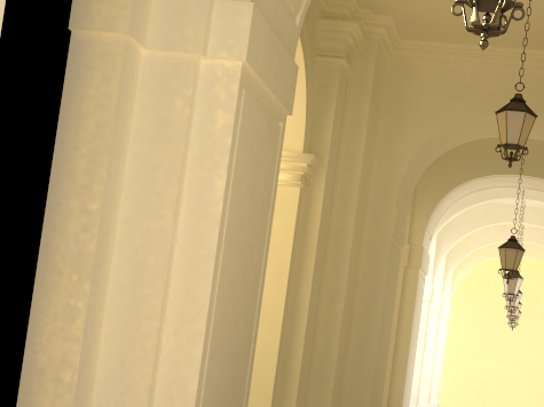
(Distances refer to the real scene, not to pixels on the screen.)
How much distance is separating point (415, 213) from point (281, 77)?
12.1m

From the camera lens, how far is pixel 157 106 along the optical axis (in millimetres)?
7306

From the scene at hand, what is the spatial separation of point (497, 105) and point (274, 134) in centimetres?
793

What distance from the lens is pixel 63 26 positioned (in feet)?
23.3

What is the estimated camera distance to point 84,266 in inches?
272

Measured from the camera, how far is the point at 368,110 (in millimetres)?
14840

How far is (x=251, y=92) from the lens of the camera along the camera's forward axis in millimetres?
7701

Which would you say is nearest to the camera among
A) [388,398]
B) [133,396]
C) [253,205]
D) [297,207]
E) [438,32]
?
[133,396]

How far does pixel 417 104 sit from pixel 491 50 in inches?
54.8

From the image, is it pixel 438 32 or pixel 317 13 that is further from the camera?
pixel 438 32

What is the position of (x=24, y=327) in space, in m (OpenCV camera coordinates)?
(-1.64, 0.84, 6.88)

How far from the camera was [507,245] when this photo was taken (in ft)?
57.9

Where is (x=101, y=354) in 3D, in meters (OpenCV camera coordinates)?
(-1.18, 1.06, 7.09)

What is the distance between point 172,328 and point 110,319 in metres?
0.43

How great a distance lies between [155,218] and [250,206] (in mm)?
936

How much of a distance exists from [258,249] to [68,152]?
71.4 inches

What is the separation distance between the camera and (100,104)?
7.08 meters

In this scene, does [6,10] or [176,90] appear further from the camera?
[176,90]

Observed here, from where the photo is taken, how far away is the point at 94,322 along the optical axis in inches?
275

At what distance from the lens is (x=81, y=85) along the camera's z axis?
7.13m

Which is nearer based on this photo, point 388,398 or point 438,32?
point 438,32

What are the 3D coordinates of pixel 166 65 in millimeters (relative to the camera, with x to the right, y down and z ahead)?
(-726, -957, 7340)

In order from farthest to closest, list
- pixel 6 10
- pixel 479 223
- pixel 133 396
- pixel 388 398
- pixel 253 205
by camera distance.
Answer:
pixel 479 223, pixel 388 398, pixel 253 205, pixel 133 396, pixel 6 10
